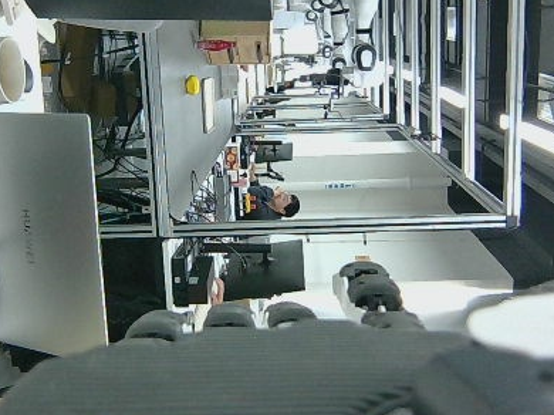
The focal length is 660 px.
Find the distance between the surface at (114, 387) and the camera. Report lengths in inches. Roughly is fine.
4
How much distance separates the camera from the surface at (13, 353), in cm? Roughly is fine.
96
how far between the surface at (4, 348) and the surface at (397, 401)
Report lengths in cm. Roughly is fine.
96
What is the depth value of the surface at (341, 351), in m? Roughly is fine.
0.11
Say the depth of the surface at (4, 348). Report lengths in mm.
942
